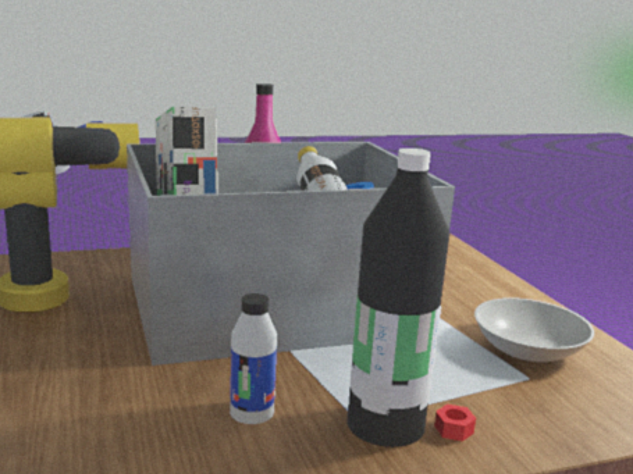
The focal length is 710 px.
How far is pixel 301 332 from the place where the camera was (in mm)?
946

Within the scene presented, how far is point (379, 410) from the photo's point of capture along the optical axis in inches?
29.32

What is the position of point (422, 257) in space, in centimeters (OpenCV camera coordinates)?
(10.2, 2.0, 68.9)

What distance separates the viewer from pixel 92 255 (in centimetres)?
124.9

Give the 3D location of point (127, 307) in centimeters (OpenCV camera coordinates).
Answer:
(-28.1, 10.5, 105.1)

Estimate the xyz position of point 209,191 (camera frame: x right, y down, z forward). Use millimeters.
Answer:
(-141, -61, 940)

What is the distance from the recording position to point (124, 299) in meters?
1.079

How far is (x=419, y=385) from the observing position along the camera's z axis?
2.432 feet

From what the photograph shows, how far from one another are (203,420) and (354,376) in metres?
0.176

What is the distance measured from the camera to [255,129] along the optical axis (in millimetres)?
1235

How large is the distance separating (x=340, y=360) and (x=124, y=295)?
372 millimetres

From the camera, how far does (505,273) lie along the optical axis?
4.198ft

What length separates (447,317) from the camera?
1.083m

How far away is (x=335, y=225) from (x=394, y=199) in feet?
0.734

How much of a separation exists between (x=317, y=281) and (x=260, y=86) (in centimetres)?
43.4

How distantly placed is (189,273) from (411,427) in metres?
0.322

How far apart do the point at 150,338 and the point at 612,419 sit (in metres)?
0.566

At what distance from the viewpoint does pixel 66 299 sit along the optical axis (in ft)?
3.454
